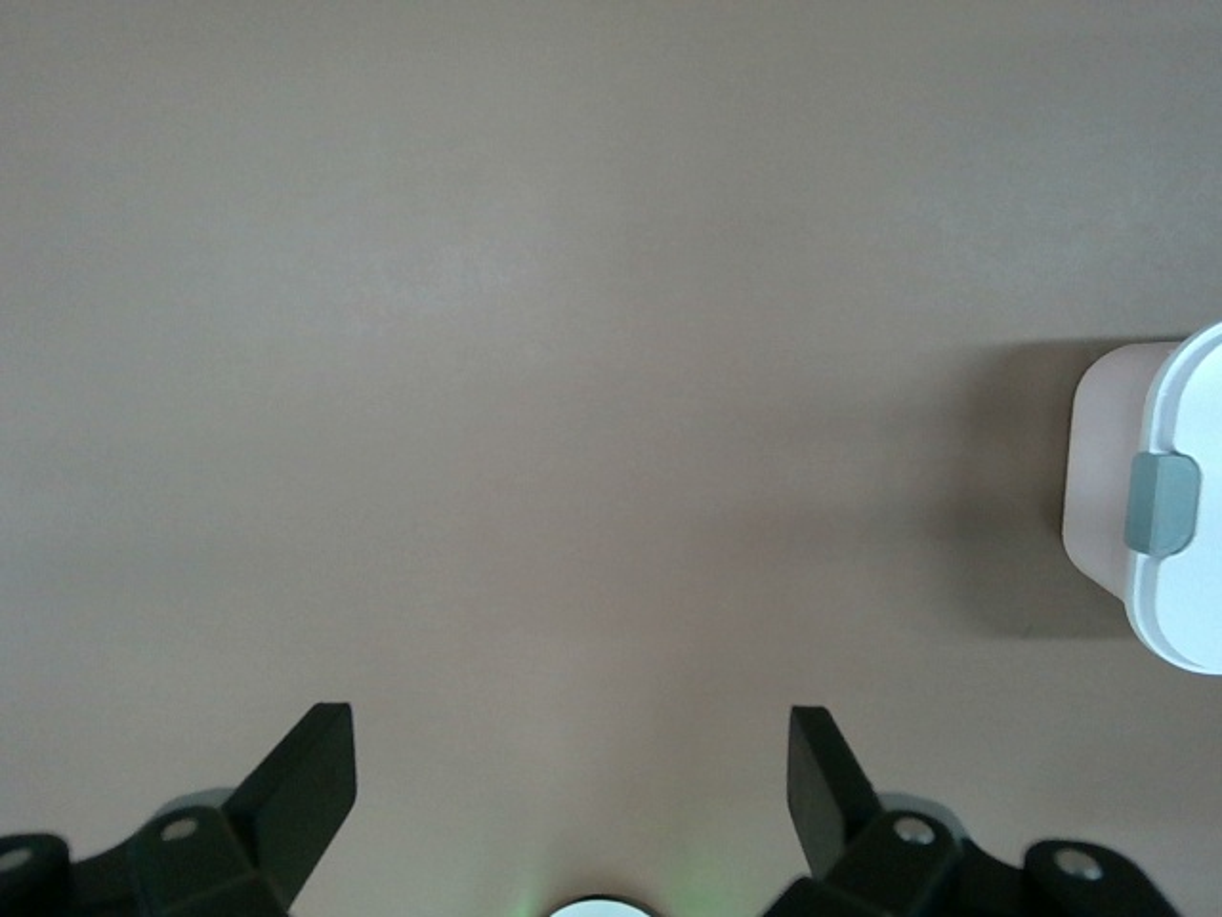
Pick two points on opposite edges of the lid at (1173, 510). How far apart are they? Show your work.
Actual span ~ 20.4 cm
Edges: (1173, 352), (1173, 661)
Span in pixels = 661 - 352 = 309 px
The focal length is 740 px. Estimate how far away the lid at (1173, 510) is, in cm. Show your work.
Distance = focal length * actual span / span in pixels = 740 * 20.4 / 309 = 48.9 cm
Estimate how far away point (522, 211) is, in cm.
60.4
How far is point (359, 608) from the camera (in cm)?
67.1
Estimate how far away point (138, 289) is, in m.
0.628
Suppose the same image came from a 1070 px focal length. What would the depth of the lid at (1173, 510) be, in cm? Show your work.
Distance = focal length * actual span / span in pixels = 1070 * 20.4 / 309 = 70.6 cm
